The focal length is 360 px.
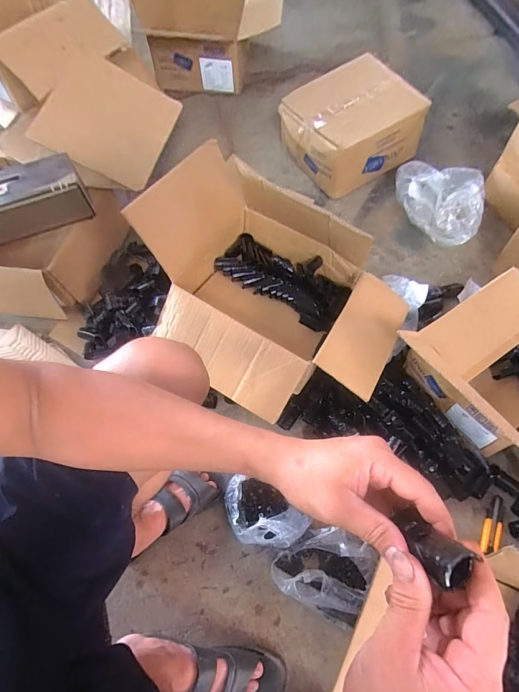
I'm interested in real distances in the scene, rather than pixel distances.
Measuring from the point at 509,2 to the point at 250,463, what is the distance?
2115 mm

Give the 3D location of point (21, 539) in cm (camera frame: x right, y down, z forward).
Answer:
(-26.8, 22.3, 38.5)

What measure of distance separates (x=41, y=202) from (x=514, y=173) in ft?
3.851

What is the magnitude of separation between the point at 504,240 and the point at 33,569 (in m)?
1.229

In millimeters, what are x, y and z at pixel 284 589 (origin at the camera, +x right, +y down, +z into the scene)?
(48, 451, 578)

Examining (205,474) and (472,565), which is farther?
(205,474)

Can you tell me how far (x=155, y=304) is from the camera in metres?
0.871

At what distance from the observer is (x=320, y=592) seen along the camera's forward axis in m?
0.564

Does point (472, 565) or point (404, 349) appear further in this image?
point (404, 349)

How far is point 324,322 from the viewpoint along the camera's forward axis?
0.805 meters

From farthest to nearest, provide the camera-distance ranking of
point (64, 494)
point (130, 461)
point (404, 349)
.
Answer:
point (404, 349)
point (64, 494)
point (130, 461)

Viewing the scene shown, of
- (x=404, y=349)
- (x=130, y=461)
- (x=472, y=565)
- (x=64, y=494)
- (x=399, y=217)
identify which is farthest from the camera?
(x=399, y=217)

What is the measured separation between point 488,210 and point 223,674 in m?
1.292

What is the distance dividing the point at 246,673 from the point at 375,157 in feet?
4.163

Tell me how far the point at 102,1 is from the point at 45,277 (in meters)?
1.116

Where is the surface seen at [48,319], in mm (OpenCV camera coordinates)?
(-537, -49, 986)

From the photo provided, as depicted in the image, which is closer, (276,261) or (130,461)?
(130,461)

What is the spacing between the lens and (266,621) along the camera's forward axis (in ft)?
1.910

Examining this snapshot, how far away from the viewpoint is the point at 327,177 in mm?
1109

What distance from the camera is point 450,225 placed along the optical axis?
97.0 cm

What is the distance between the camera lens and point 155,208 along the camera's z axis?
2.339ft

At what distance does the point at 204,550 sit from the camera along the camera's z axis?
2.161ft

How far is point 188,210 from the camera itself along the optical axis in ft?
2.451
